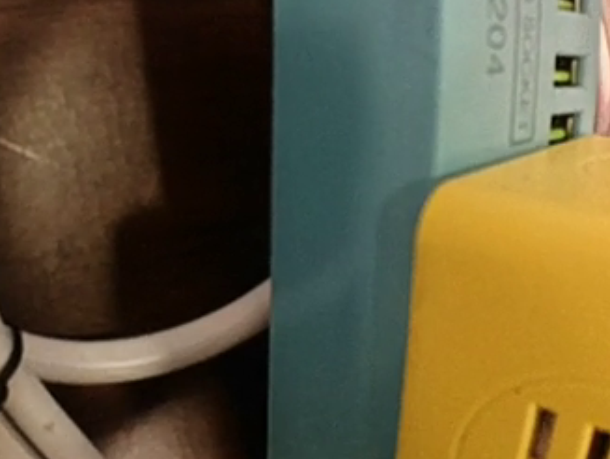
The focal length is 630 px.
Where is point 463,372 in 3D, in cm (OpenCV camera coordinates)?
(1.8, 1.7, 7.0)

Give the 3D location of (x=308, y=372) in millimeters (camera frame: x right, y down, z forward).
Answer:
(1, 22, 96)

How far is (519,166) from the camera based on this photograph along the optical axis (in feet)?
0.258

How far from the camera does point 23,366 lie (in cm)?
8.6

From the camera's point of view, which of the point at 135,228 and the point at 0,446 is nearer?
the point at 0,446

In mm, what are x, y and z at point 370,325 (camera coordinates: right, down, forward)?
(9, 13, 86)

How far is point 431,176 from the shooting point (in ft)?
0.248

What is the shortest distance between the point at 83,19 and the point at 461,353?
0.269 feet

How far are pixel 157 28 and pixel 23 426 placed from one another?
0.239 feet

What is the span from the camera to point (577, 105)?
0.097 meters

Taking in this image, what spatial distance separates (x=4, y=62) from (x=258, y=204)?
0.183 feet

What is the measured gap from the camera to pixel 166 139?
0.368ft

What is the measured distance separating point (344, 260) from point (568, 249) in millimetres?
34

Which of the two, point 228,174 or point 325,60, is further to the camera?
point 228,174

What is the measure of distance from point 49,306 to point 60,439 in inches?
0.94

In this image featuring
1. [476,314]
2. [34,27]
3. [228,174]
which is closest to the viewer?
[476,314]

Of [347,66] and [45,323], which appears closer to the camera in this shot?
[347,66]

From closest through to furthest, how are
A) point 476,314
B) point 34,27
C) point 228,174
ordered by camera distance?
1. point 476,314
2. point 34,27
3. point 228,174

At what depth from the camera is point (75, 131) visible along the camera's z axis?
101 millimetres

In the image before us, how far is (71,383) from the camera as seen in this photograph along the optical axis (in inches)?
3.91

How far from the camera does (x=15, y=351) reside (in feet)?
0.278

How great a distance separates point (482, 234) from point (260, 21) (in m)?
0.076

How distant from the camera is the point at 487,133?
0.262 ft
